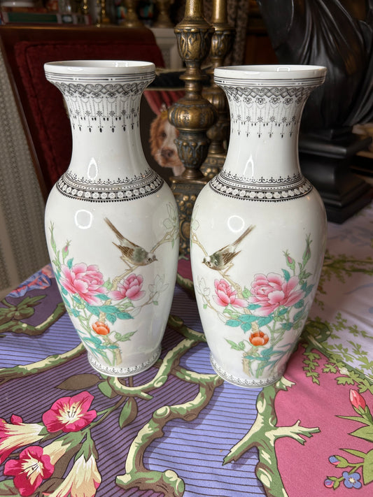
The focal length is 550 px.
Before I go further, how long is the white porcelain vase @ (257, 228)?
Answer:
29.5 cm.
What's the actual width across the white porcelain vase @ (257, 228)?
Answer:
12.2 cm.
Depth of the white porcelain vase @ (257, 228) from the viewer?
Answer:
49.5 cm.
